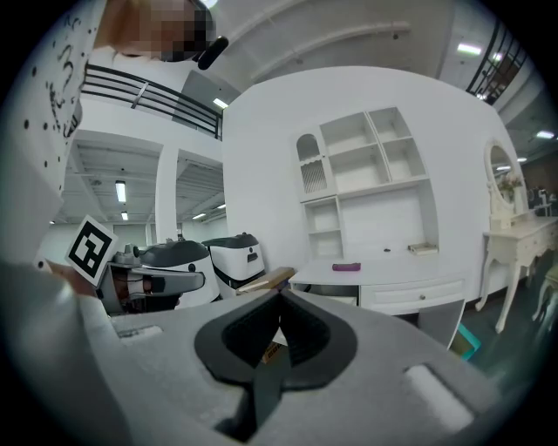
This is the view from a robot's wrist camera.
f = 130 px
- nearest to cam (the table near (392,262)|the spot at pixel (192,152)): the table near (392,262)
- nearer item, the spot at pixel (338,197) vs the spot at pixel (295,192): the spot at pixel (338,197)
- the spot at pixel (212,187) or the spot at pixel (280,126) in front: the spot at pixel (280,126)
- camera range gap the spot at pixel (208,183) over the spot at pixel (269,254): 1.4 m
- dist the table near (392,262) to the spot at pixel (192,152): 2.5 m
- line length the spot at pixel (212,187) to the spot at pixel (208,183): 0.3 m
